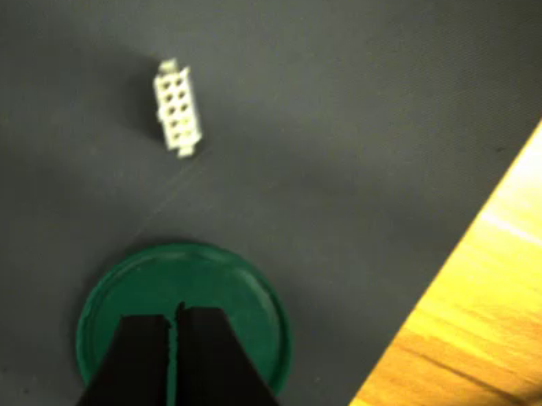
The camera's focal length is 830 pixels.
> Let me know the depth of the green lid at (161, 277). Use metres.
roughly 0.284 m
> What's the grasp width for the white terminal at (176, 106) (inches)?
roughly 0.4 in
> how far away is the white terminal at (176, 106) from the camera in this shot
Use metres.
roughly 0.260 m
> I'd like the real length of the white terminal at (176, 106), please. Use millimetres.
roughly 31 mm
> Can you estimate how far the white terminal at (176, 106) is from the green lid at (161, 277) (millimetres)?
roughly 60 mm
